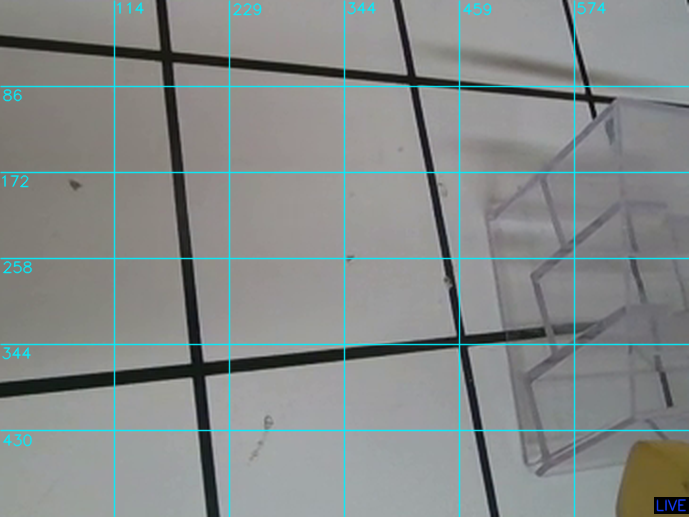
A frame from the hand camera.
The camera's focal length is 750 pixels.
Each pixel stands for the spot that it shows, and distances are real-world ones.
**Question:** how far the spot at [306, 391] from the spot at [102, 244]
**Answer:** About 7.7 cm

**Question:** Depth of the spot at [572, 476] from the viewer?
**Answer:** About 28.5 cm

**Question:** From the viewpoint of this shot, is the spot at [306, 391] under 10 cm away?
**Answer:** No

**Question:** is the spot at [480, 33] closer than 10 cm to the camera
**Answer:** No

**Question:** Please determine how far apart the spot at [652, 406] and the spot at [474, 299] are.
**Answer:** About 9.3 cm

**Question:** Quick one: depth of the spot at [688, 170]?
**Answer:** About 30.4 cm

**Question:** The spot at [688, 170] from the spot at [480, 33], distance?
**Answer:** About 9.8 cm

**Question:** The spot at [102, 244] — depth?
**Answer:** About 21.0 cm

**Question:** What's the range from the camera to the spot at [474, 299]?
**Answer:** About 27.9 cm

